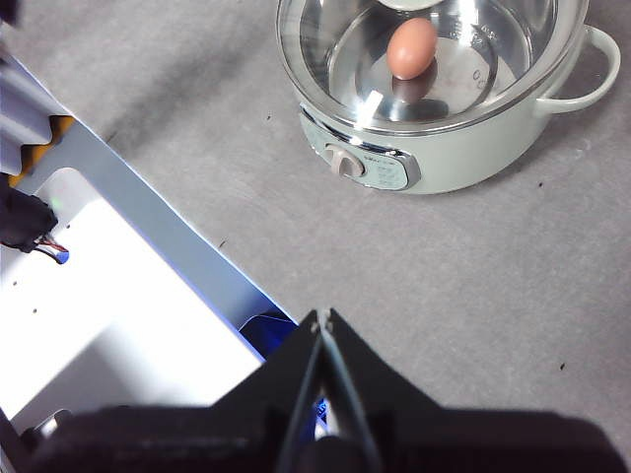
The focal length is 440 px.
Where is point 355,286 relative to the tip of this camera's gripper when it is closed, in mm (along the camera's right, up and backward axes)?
(32, -25, -307)

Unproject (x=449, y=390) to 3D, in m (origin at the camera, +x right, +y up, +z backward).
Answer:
(0.111, -0.138, -0.394)

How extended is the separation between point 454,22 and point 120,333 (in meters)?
0.47

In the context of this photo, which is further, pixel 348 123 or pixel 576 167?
pixel 576 167

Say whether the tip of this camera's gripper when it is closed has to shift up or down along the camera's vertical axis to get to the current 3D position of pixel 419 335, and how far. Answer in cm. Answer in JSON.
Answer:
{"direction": "down", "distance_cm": 6.7}

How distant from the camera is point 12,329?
0.51 metres

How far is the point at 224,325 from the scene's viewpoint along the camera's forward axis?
452mm

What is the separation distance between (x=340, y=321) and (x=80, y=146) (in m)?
1.70

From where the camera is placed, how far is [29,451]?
45.4 cm

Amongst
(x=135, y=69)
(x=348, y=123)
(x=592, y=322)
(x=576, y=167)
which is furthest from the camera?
(x=135, y=69)

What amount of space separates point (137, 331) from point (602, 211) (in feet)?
1.54

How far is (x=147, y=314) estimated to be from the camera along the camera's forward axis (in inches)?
18.68

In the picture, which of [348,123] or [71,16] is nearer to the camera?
[348,123]

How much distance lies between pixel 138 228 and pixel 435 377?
36.4 cm

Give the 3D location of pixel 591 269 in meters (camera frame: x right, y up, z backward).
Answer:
(0.236, -0.030, -0.394)

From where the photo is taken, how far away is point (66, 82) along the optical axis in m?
0.62

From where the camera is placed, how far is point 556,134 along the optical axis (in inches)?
17.17

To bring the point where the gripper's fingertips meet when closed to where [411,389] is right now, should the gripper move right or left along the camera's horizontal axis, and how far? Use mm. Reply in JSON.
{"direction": "right", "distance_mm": 17}

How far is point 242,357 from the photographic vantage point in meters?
0.44

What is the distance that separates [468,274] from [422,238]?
55mm

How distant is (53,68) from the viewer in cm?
63.1

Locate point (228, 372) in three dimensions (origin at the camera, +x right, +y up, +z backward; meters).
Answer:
(-0.093, -0.135, -0.437)

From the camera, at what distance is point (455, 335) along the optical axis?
40.5 cm

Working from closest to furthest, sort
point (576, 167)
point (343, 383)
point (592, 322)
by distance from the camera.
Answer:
point (343, 383), point (592, 322), point (576, 167)

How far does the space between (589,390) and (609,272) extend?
103 millimetres

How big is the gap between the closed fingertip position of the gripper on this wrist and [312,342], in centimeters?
2.7

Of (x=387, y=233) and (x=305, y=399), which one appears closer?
(x=305, y=399)
